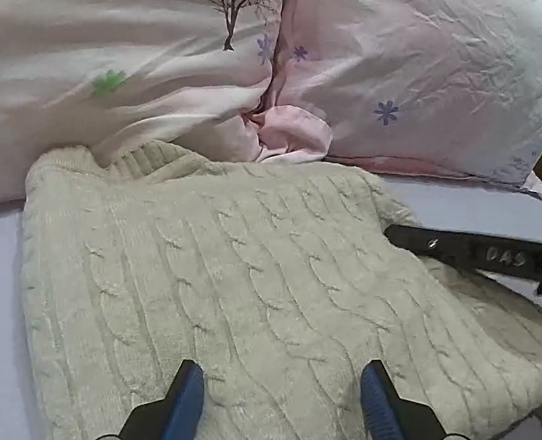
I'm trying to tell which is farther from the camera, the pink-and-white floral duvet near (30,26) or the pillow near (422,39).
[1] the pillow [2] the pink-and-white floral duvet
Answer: [1] the pillow
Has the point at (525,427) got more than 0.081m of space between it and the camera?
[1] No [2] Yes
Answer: [2] Yes
